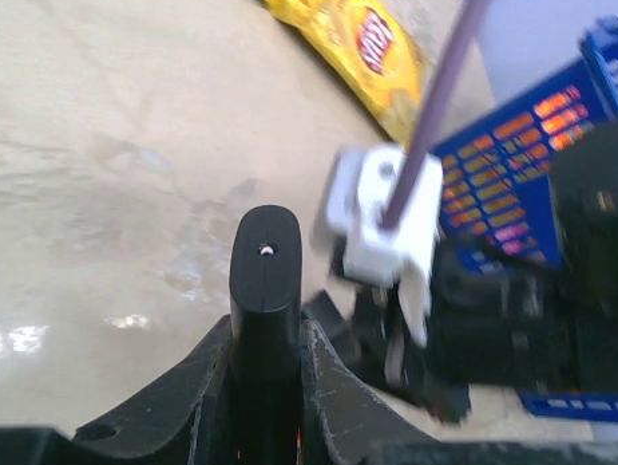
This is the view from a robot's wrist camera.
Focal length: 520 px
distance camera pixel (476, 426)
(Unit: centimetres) 51.6
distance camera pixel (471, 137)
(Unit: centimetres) 52.3
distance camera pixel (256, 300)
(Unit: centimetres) 9.5
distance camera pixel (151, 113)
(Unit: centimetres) 35.5
